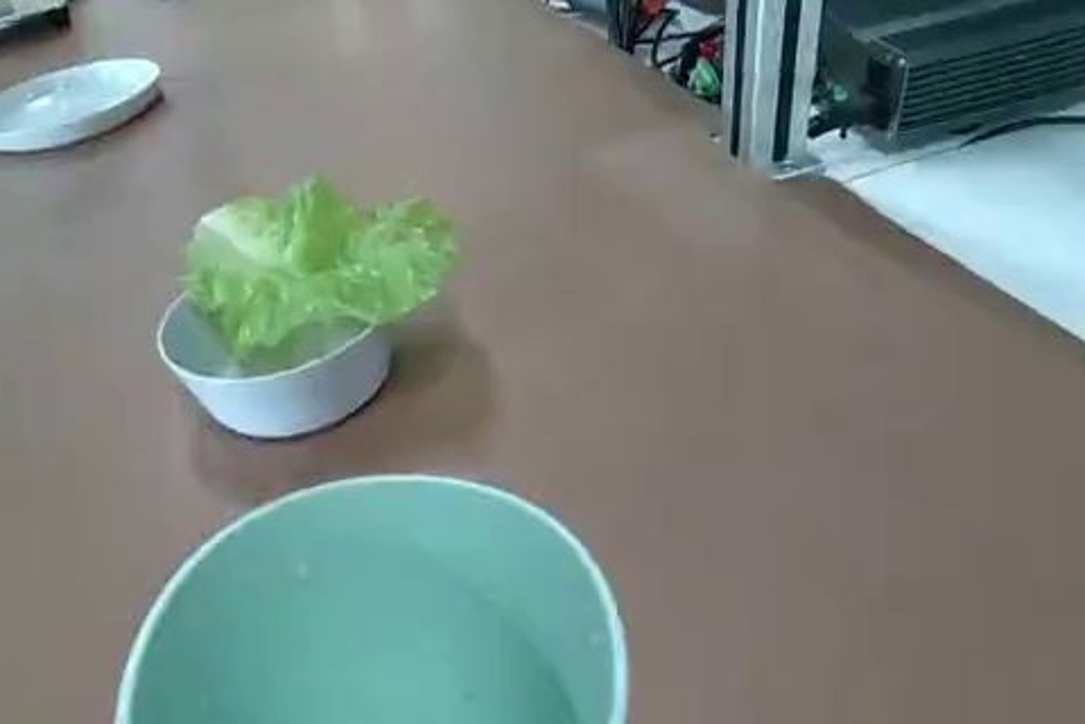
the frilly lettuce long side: 5 inches
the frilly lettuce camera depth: 17 inches
